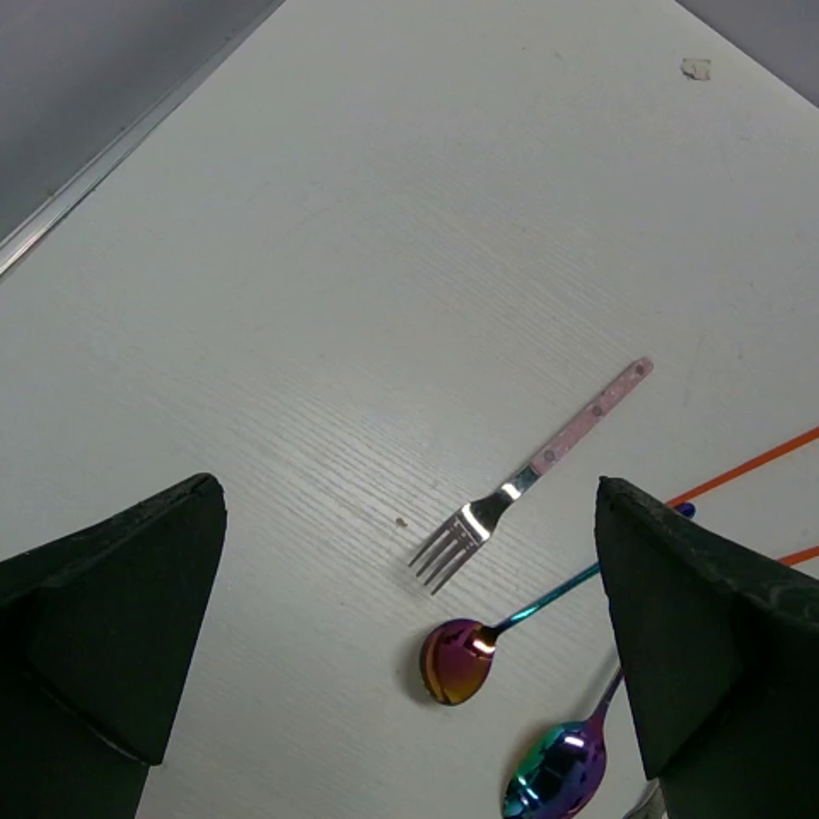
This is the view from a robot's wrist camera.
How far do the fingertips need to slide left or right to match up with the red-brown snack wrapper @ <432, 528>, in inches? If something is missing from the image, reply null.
null
Is a pink-handled fork visible? Return a boolean.
True
